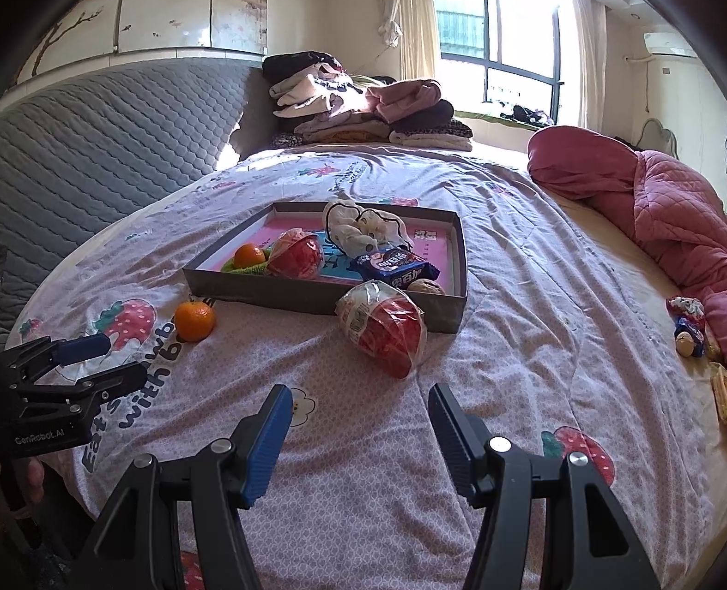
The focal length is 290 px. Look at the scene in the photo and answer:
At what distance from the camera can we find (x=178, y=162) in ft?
2.55

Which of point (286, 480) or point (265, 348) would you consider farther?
point (265, 348)

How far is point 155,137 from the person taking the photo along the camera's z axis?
2.135 feet

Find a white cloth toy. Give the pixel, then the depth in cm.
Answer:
(361,223), 32.6 cm

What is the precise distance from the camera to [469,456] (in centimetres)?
6.8

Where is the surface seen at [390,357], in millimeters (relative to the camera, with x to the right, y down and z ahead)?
(18, 42, 185)

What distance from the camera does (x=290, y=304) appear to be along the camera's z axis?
0.858 feet

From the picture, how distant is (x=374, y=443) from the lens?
6.22 inches

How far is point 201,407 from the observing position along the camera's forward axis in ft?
0.57

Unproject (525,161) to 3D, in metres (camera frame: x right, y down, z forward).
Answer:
(0.741, -0.629, 1.047)

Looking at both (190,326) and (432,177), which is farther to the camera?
(432,177)

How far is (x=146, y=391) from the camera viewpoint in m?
0.18

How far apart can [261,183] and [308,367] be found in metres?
0.59

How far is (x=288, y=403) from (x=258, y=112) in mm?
1505

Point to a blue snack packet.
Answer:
(396, 266)

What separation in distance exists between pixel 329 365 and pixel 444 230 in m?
0.28

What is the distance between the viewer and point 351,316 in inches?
7.66

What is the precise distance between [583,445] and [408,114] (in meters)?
1.31

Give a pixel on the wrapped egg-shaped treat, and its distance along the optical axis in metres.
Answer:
[380,327], 0.182 metres

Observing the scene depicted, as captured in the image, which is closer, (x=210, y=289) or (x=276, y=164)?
(x=210, y=289)
